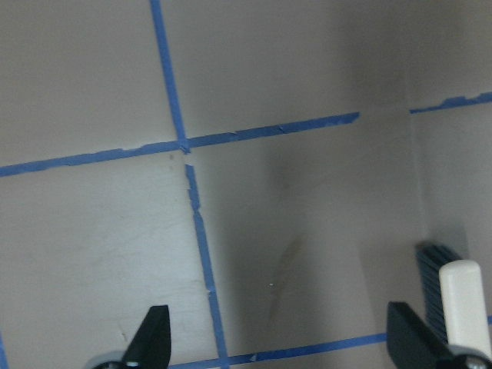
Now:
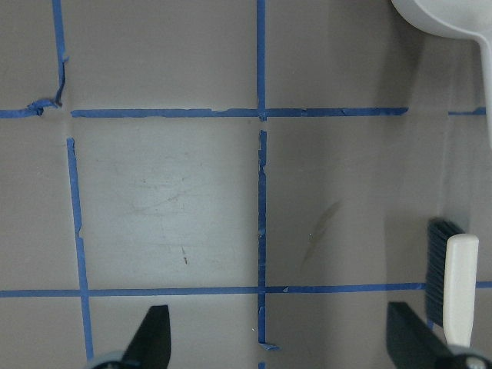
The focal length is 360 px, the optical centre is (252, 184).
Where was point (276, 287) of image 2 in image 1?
[241, 356]
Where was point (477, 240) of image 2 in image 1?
[477, 267]
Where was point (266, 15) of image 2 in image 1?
[169, 32]
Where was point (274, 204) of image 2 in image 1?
[219, 253]
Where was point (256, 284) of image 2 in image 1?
[216, 356]
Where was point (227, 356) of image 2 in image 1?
out of view
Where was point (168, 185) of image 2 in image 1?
[87, 247]
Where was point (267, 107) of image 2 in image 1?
[188, 136]
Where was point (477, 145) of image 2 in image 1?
[455, 144]
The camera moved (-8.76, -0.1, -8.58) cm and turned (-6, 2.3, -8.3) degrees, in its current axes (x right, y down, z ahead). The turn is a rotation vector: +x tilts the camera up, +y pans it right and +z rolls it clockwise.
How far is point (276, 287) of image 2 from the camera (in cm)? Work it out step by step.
Match in image 1: (241, 356)
Lens distortion: small
Corrected for the turn = (241, 356) rotated by (6, -2.3, 8.3) degrees = (206, 308)
Shift in x = 206 - 276 = -70 px
Pixels from centre = 206 - 252 = -46 px
Depth = (focal length * move right - pixels from centre * move ahead) / shift = (360 * (-8.76) - (-46) * (-8.58)) / (-70) = (-3153.6 - 394.68) / (-70) = -3548.28 / (-70) = 50.7 cm
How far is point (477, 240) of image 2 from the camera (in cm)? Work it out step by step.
Match in image 1: (477, 267)
Lens distortion: small
Corrected for the turn = (477, 267) rotated by (6, -2.3, 8.3) degrees = (442, 256)
Shift in x = 442 - 477 = -35 px
Pixels from centre = 442 - 252 = 190 px
Depth = (focal length * move right - pixels from centre * move ahead) / shift = (360 * (-8.76) - 190 * (-8.58)) / (-35) = (-3153.6 - (-1630.2)) / (-35) = -1523.4 / (-35) = 43.5 cm
